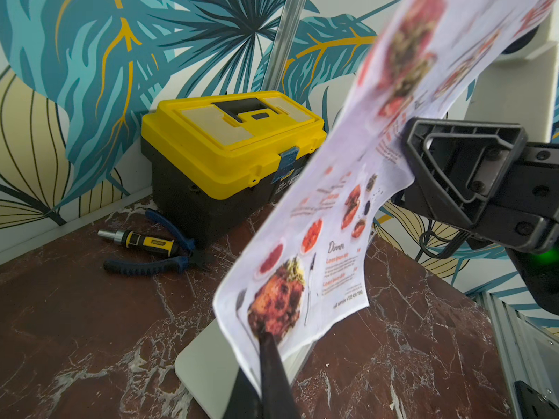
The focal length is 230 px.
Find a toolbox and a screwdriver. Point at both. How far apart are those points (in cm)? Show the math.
Toolbox: pixel (229, 147), depth: about 31.5 cm
Screwdriver: pixel (161, 246), depth: about 35.7 cm
Gap across the image: about 17.0 cm
Depth gap = 35.7 - 31.5 = 4.2 cm
Straight-line distance = sqrt(gap across the image^2 + depth gap^2) = sqrt(17.0^2 + 4.2^2) = 17.5 cm
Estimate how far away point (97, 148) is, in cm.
36.3
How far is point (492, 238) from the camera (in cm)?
14.7
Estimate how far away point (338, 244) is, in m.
0.14
